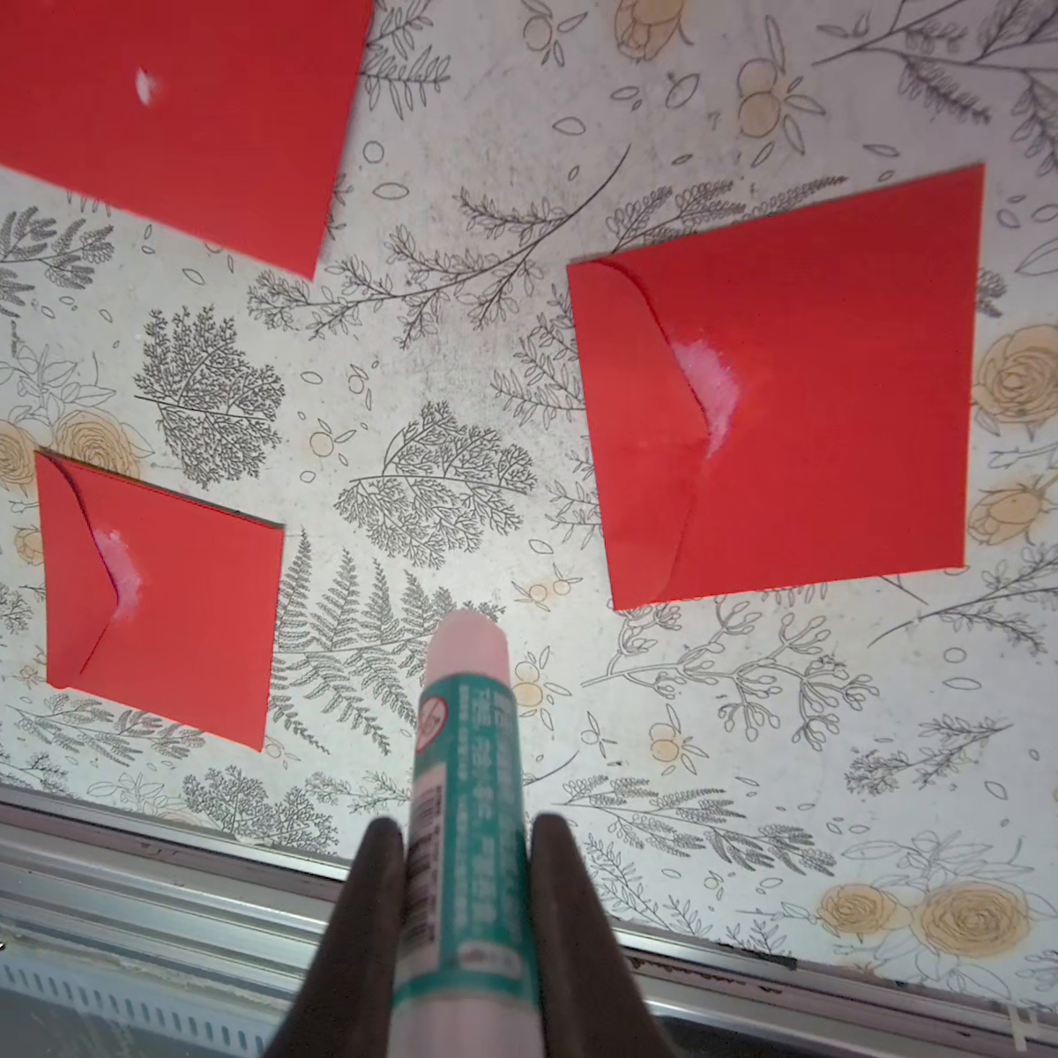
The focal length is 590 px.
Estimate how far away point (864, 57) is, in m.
0.160
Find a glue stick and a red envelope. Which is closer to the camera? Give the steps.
Glue stick: pixel (465, 1001), depth ≈ 6.4 cm
Red envelope: pixel (776, 339), depth ≈ 18.4 cm
Comparison: 6.4 < 18.4
Closer: glue stick
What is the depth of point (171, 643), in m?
0.259
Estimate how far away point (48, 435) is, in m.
0.230
